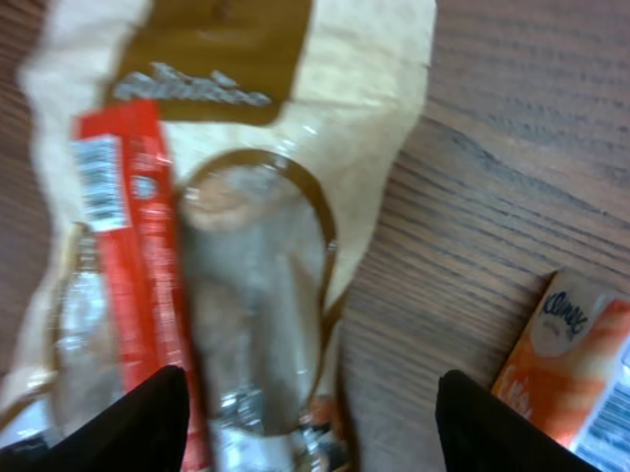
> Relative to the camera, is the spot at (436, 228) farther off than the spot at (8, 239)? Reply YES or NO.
NO
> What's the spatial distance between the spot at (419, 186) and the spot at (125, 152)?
Around 10.4 cm.
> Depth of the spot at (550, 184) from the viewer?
Roughly 14.9 cm from the viewpoint.
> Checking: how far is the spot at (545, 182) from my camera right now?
About 14.9 cm.
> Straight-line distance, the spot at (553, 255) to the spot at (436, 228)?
They're about 4.1 cm apart.
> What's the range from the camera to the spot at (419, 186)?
It's roughly 15.7 cm from the lens.
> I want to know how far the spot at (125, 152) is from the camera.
It's about 14.3 cm away.
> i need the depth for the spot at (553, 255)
Somewhere near 15.0 cm.
